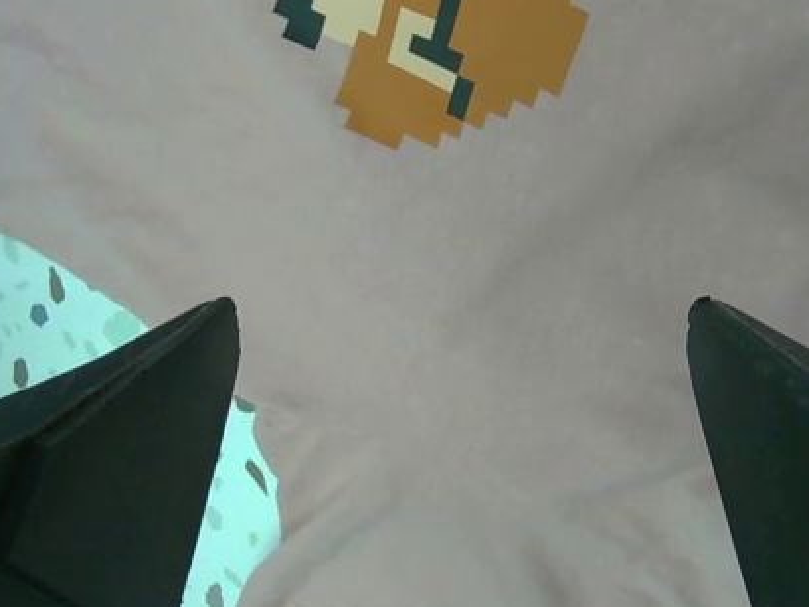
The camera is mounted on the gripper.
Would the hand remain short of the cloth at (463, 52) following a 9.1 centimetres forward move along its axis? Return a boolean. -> True
